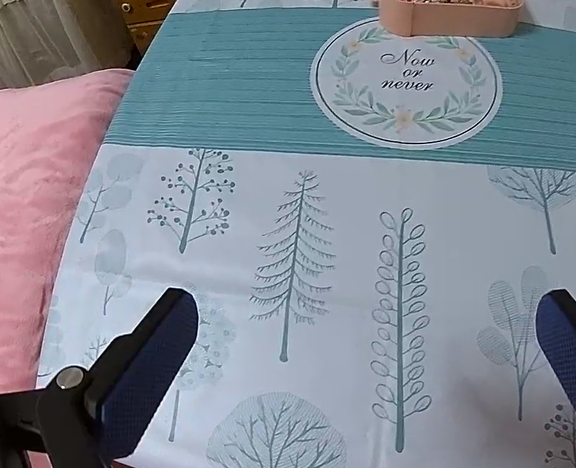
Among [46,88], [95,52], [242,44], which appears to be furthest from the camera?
[95,52]

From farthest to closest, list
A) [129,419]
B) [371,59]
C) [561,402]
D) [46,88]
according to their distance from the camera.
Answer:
[46,88], [371,59], [561,402], [129,419]

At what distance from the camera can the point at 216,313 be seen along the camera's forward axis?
31.4 centimetres

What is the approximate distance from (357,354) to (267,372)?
67mm

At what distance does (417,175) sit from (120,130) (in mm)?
319

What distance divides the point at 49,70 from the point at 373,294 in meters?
1.58

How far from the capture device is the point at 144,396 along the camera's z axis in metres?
0.09

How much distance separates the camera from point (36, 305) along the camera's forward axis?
0.52m

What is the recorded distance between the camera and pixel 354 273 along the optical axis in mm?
307

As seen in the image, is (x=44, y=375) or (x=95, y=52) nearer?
(x=44, y=375)

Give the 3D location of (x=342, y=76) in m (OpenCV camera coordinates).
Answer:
(0.053, -0.163, 0.391)

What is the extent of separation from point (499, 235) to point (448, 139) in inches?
4.07

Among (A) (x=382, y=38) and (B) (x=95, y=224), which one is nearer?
(B) (x=95, y=224)

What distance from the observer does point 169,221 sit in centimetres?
35.5

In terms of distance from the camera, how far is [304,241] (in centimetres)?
32.5

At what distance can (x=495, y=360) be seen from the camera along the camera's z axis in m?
0.26

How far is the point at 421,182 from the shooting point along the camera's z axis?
0.33m

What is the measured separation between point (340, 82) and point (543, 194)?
22.8 centimetres

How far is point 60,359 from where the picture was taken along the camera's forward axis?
31.8 cm

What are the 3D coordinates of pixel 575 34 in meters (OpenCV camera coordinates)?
(0.362, -0.251, 0.371)

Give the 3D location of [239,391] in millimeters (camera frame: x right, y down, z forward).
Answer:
(-39, 118, 286)

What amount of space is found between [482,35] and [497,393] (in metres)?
0.38

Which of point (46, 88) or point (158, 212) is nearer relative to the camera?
point (158, 212)
